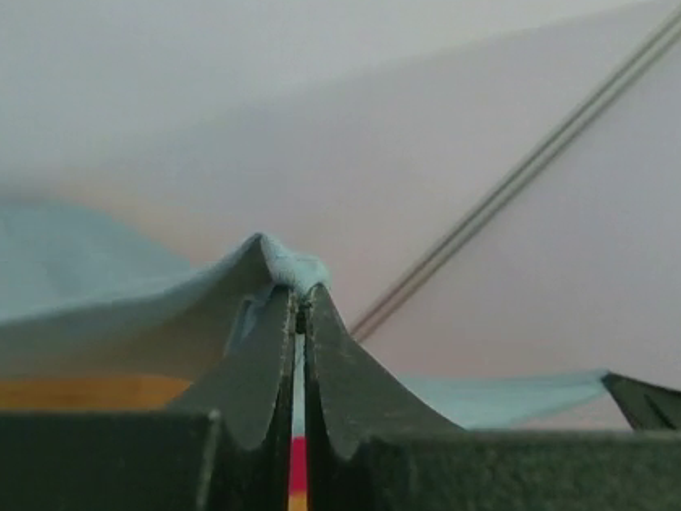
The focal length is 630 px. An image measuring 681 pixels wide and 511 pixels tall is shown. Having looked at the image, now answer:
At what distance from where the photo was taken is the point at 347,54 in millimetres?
773

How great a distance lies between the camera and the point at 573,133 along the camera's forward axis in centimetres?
103.7

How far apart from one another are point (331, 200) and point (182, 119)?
28.5 centimetres

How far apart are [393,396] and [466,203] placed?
103.8 cm

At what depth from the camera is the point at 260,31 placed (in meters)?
0.701

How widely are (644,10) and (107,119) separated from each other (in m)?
0.776

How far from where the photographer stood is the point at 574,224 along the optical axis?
101.8 cm

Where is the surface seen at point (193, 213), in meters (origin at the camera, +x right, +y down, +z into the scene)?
(-0.203, -0.059, 0.860)

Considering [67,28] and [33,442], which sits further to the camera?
[67,28]

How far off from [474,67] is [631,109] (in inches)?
11.64

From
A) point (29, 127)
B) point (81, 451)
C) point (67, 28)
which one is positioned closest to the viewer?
point (81, 451)

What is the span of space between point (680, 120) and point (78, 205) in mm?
860

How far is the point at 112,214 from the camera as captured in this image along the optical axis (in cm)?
80.5

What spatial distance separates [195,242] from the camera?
0.902 meters

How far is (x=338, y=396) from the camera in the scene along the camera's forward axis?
84mm

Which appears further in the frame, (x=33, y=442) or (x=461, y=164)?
(x=461, y=164)

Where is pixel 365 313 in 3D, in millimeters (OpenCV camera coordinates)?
(46, 109, 1220)

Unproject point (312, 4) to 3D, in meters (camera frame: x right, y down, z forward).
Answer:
(-0.033, -0.287, 0.703)

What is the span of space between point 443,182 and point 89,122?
56.2 cm

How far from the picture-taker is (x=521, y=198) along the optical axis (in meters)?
1.085

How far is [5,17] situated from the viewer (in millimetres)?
578

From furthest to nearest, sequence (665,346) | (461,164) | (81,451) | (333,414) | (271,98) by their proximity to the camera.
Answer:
(461,164) → (665,346) → (271,98) → (333,414) → (81,451)

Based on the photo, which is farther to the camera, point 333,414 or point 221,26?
point 221,26
